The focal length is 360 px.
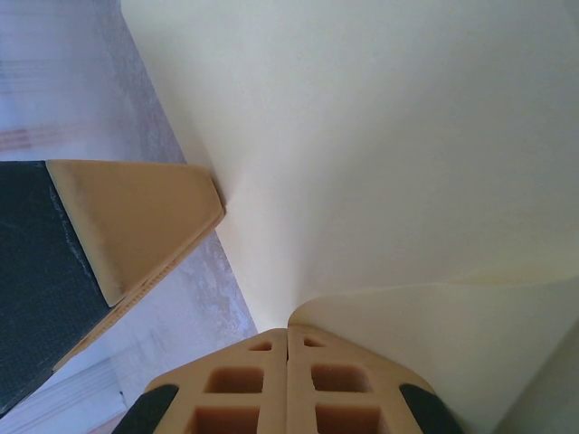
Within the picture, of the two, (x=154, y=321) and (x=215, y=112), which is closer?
(x=215, y=112)

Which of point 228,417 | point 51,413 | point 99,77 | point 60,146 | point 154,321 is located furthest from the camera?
point 51,413

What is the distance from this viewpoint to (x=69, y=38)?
184mm

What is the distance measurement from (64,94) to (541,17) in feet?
0.89

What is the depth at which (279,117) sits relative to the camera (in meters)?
0.07

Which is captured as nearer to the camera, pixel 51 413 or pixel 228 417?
pixel 228 417

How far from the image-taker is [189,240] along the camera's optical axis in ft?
0.30

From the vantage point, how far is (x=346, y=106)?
6.1 centimetres

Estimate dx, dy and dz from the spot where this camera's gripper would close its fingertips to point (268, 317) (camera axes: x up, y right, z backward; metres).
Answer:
(0.003, -0.006, -0.013)

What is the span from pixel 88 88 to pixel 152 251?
5.70 inches

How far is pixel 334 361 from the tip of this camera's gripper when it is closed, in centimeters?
2.3

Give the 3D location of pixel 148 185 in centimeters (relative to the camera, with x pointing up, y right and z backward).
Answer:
(0.7, -3.4, -8.8)

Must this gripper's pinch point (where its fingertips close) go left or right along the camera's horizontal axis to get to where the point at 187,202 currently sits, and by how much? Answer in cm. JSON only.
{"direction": "left", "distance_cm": 2.8}

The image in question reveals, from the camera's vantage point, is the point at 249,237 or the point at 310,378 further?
the point at 249,237

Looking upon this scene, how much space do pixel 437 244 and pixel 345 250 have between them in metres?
0.02

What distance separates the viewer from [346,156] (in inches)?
2.52

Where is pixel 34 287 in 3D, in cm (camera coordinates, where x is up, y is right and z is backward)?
(-1.5, -5.2, -7.2)

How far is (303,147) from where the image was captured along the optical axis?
72mm

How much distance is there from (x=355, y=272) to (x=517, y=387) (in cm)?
3.1

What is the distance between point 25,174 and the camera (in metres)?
0.07

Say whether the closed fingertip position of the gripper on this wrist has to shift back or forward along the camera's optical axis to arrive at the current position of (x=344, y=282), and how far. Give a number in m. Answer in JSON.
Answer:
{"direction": "back", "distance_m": 0.019}

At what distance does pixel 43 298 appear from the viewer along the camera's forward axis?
72 mm

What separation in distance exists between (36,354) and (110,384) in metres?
0.68

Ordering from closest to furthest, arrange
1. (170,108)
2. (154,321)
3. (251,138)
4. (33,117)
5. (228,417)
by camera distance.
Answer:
1. (228,417)
2. (251,138)
3. (170,108)
4. (154,321)
5. (33,117)

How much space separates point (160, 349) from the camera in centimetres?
24.5

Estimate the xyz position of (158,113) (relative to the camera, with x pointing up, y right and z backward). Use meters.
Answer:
(0.035, -0.045, -0.124)
